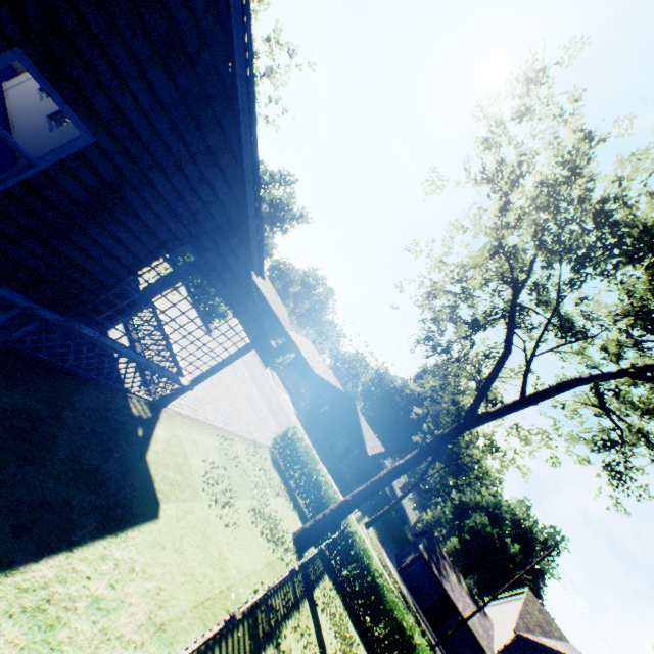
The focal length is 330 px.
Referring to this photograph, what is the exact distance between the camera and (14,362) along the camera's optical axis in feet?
18.9

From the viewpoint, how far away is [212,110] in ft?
15.6

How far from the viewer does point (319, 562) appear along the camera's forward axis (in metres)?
14.2

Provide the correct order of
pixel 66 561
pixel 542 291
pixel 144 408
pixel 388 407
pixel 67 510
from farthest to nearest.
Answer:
pixel 388 407 → pixel 542 291 → pixel 144 408 → pixel 67 510 → pixel 66 561

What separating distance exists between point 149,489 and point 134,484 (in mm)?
447

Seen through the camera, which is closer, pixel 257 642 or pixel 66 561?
pixel 66 561

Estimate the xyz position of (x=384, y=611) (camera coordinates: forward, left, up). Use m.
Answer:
(14.20, -2.51, -12.36)

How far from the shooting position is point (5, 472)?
4500 mm

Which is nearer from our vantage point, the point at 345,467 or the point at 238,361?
the point at 238,361

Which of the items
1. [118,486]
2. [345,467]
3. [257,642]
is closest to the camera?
[118,486]

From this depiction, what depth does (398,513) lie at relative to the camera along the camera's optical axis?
214 feet

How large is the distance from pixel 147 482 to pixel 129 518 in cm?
110

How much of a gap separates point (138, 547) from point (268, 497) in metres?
8.08

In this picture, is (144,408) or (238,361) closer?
(144,408)

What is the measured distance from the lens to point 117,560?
5.26 m

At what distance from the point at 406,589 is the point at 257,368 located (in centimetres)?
2798

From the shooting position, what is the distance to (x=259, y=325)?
838cm

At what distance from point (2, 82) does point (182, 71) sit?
1177cm

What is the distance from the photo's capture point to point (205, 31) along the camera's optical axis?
13.4 ft

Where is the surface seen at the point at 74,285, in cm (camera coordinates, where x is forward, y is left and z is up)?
(554, 429, 70)

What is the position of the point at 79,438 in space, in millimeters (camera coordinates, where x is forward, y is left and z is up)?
(6051, 4585, -2071)

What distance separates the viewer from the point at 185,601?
19.8 ft

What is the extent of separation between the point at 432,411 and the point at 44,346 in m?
35.6
